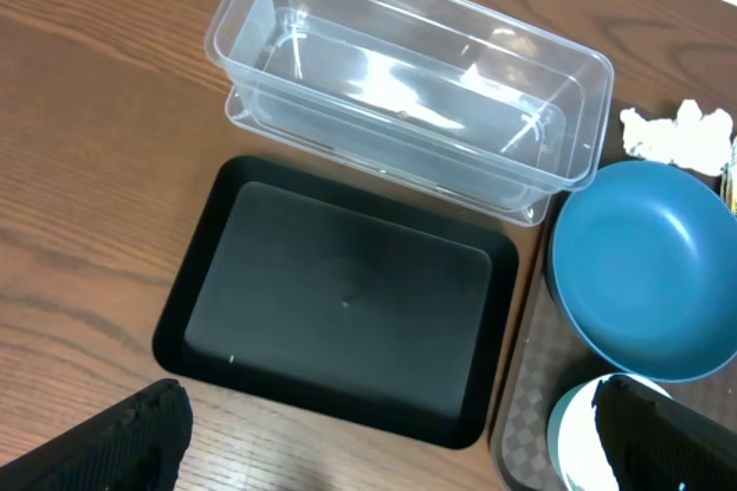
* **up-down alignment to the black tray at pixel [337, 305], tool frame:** 15.4 centimetres down
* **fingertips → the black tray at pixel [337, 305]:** 30.8 centimetres
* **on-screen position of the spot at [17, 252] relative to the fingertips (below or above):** above
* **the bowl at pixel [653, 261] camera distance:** 44.6 centimetres
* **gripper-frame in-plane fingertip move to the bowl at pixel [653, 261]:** 26.3 centimetres to the right; 14.2 centimetres down
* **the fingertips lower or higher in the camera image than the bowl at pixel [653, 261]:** lower
